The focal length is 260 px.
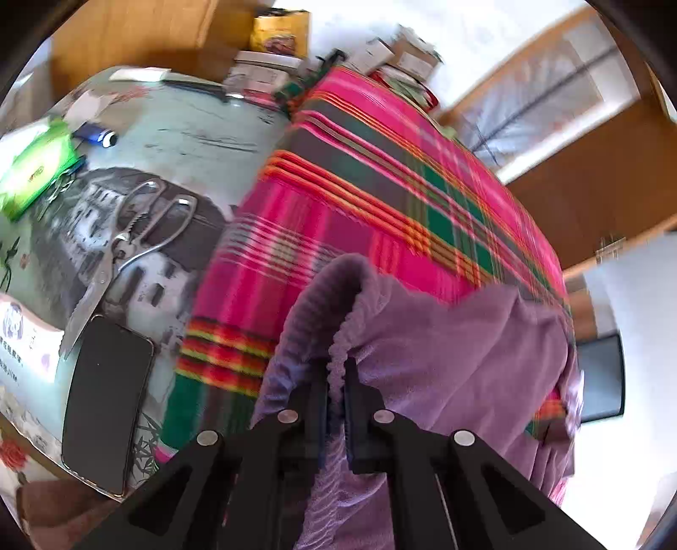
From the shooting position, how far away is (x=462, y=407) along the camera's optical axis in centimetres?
16.7

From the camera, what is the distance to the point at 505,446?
0.546 ft

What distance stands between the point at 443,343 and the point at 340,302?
81mm

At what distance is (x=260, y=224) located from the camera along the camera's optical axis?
0.468 ft

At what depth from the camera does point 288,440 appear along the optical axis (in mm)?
67

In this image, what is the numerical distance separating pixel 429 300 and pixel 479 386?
0.092 meters

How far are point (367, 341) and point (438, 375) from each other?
0.175 feet

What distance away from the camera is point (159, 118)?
246 millimetres

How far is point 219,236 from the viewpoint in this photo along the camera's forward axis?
250mm

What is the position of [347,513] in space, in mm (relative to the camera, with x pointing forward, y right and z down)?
(107, 6, 120)

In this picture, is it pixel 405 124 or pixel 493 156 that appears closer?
pixel 405 124

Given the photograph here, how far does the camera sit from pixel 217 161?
0.896ft

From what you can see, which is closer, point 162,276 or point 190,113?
point 162,276

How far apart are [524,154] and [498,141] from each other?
24.1 cm

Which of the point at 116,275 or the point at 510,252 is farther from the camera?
the point at 510,252

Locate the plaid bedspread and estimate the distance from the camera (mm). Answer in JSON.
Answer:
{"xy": [360, 203], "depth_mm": 185}

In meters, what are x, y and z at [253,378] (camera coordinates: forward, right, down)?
(0.117, -0.040, 0.039)

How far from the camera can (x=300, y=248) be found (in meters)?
0.150
